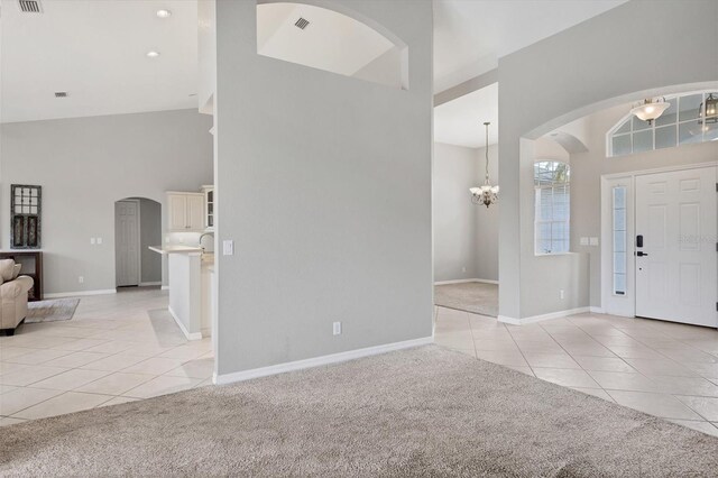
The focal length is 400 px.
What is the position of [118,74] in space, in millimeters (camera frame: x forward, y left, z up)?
(6410, 3854, 2632)

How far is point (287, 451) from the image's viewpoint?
2.21 metres

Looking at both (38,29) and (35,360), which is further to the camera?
(38,29)

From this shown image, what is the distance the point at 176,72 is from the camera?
6.71 m

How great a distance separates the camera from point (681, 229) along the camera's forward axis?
17.3 feet

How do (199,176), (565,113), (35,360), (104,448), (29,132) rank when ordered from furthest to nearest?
(199,176) > (29,132) > (565,113) > (35,360) > (104,448)

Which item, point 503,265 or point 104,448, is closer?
point 104,448

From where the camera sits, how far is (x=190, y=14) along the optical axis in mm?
4910

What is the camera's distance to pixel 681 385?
320cm

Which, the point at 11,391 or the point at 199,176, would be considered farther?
the point at 199,176

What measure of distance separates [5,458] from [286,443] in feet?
4.94

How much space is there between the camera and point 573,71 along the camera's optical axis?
14.9ft

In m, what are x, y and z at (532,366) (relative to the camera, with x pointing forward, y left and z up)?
(3.68, -1.59, -1.17)

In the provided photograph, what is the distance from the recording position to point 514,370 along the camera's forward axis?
11.6 ft

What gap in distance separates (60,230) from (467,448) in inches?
347

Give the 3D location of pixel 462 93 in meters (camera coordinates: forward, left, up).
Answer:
(6.38, -1.65, 2.32)

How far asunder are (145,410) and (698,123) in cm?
681

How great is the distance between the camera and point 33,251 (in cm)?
760

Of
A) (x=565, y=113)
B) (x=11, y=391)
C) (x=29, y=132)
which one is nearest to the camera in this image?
(x=11, y=391)

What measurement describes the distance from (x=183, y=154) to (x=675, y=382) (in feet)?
30.7

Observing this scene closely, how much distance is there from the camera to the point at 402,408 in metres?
2.76

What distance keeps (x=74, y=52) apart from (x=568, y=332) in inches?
291

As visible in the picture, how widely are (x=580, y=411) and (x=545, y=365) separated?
1018 millimetres
